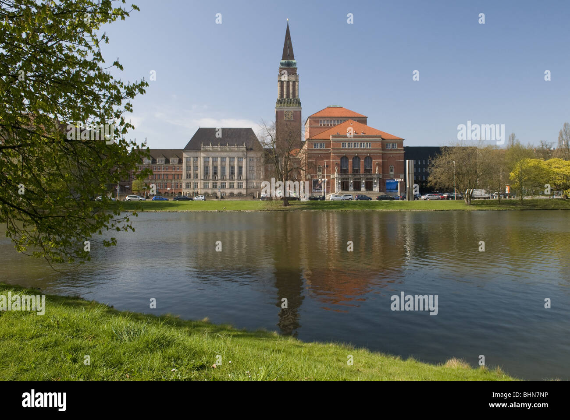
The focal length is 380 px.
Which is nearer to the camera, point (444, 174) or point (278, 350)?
point (278, 350)

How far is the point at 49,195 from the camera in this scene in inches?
375

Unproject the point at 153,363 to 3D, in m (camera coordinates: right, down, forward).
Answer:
(-2.02, 2.36, 5.79)

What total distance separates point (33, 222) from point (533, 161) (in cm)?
9195

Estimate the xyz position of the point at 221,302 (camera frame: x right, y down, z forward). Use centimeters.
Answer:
(-220, 321, 1302)

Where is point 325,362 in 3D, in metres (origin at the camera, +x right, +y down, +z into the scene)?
(0.75, 2.84, 7.01)

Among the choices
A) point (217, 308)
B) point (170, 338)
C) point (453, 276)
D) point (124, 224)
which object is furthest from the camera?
point (124, 224)

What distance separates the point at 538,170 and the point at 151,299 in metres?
87.1

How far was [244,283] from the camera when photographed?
620 inches

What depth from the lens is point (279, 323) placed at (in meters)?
10.9

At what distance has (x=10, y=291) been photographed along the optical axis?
413 inches

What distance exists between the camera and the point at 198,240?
2942 centimetres

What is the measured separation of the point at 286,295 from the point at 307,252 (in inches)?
367

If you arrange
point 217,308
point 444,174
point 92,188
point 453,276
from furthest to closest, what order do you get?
1. point 444,174
2. point 453,276
3. point 217,308
4. point 92,188

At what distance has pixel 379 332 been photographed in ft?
33.7

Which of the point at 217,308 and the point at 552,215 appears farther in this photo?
the point at 552,215

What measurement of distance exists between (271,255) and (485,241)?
16.2 m

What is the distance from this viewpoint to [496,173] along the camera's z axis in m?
73.8

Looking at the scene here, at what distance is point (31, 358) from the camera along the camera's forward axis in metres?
5.90

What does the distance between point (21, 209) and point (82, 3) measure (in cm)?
546

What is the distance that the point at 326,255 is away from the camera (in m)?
21.7

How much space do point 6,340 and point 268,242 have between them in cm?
2103

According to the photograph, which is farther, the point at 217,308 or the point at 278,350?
the point at 217,308
